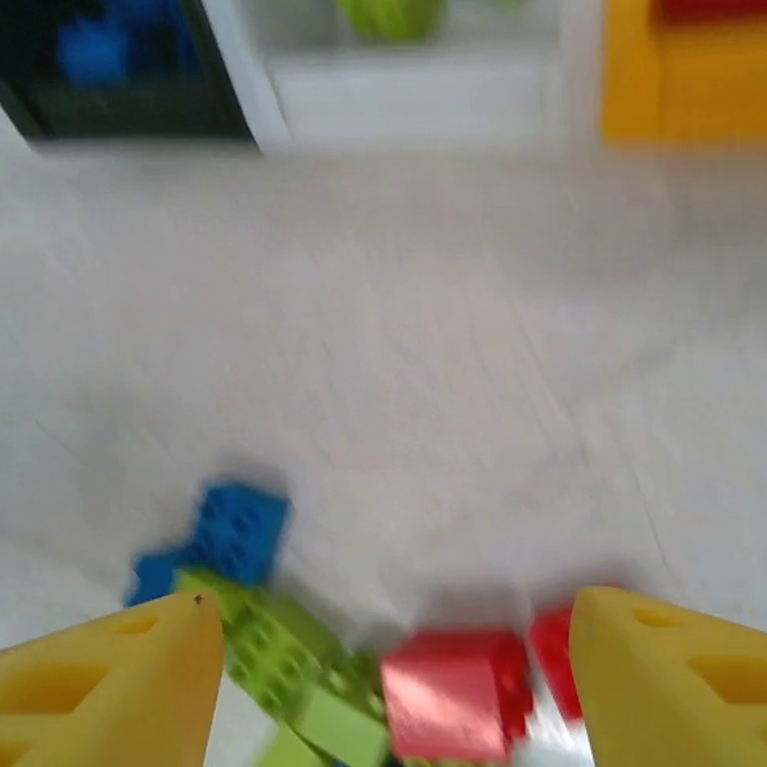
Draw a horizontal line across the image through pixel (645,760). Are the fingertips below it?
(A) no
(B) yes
A
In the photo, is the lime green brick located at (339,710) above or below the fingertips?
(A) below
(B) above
A
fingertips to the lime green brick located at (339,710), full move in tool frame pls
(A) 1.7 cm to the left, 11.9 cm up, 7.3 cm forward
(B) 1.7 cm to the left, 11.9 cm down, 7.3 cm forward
B
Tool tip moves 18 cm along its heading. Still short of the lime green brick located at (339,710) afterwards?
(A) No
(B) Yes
A
